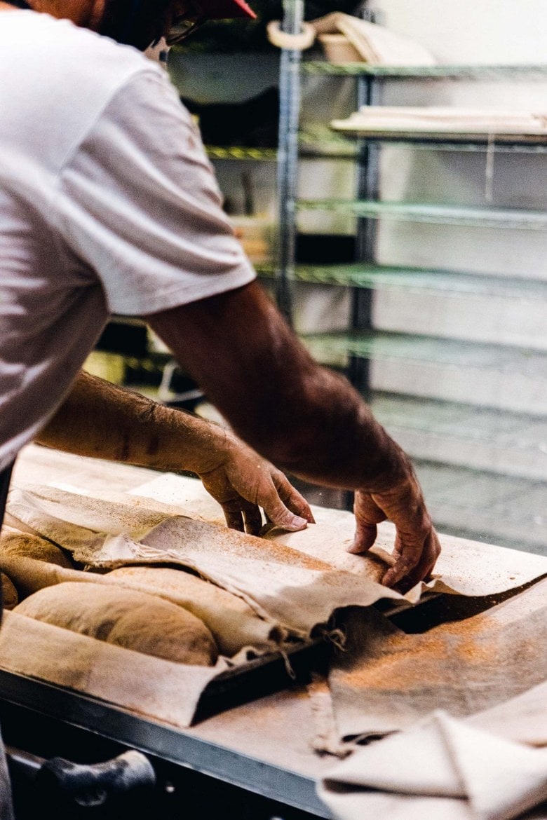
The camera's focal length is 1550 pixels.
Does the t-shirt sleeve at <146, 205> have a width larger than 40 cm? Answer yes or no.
No.

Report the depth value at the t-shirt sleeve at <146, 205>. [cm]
162.9 cm.

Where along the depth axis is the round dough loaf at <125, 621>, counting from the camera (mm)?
Somewhere near 1879 mm.

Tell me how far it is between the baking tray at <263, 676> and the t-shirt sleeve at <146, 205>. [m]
Around 0.587 m, point to point.

